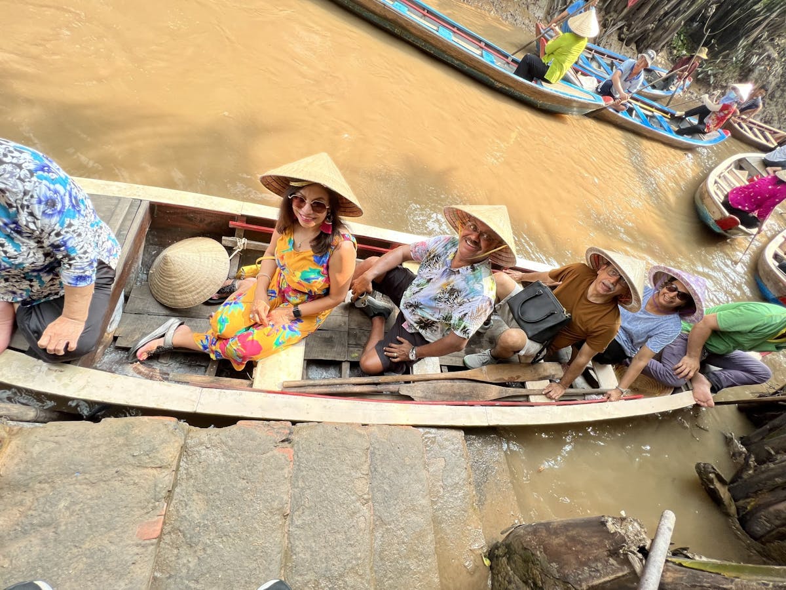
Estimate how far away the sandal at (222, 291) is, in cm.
286.3
